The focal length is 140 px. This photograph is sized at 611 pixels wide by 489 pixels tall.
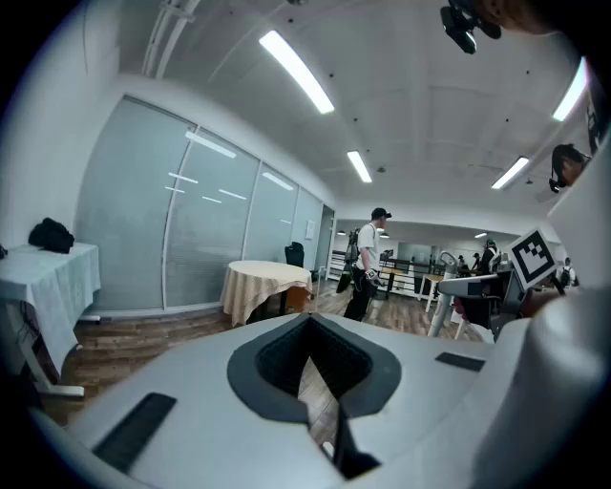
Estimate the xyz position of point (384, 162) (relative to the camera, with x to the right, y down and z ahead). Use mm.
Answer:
(2199, -2301, 3600)

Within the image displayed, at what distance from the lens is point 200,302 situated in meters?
1.600

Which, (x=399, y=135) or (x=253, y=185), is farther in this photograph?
(x=399, y=135)

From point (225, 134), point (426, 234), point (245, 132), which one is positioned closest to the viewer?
point (225, 134)

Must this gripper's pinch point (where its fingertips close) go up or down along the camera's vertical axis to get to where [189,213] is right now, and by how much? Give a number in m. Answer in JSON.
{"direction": "up", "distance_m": 0.398}

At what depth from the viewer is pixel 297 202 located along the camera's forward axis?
3.119 meters

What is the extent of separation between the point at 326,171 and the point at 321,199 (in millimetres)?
895

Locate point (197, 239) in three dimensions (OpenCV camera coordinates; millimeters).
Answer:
(-1395, -35, 1549)

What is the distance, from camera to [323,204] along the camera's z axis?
13.442 ft

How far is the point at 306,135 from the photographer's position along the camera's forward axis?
2.932 metres

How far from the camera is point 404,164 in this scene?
3346mm

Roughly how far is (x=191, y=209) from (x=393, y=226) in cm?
535.7

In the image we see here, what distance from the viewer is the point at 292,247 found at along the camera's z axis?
2591 mm

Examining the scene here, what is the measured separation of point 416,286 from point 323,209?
3.750 meters

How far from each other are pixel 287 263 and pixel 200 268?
1492 millimetres

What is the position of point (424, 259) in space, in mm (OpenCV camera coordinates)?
(3779, 565, 3951)

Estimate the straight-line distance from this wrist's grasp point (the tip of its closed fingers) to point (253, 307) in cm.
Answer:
137.2

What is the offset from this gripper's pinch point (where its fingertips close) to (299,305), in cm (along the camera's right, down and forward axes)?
(-12.9, 78.9, 171.8)

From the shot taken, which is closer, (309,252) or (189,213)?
(189,213)

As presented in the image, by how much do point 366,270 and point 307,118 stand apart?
3073mm

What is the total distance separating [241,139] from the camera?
182.7 centimetres

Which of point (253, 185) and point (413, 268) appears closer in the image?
point (253, 185)

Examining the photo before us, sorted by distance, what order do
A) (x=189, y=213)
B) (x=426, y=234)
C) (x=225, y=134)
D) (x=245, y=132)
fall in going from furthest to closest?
(x=426, y=234), (x=245, y=132), (x=225, y=134), (x=189, y=213)

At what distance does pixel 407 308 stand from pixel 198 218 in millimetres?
4160

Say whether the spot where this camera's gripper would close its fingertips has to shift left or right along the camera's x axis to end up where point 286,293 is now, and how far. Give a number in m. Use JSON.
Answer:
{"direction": "left", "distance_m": 0.302}

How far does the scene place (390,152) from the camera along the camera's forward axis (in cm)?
310.1

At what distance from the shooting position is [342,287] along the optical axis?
67.06 inches
